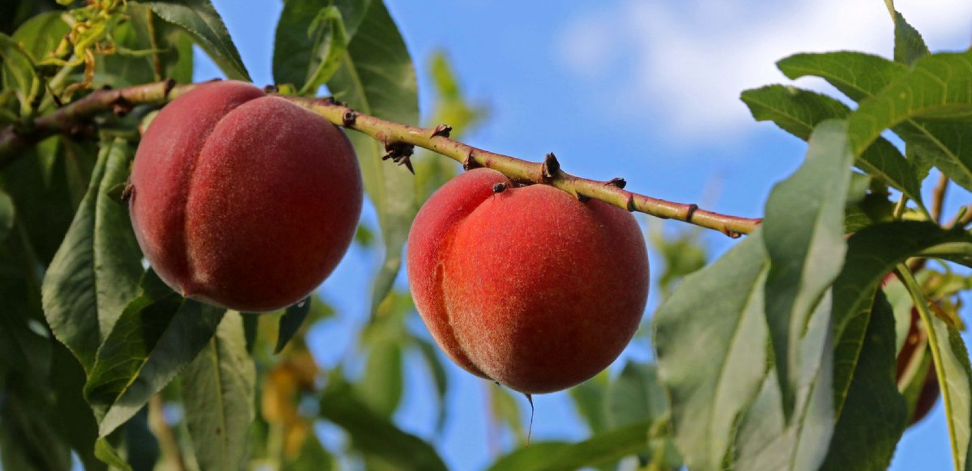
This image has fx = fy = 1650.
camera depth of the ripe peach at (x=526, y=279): 51 centimetres
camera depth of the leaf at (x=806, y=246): 41 centimetres
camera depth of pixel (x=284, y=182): 55 centimetres
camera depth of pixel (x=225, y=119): 57 centimetres
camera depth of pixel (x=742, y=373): 42 centimetres
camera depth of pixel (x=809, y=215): 41 centimetres
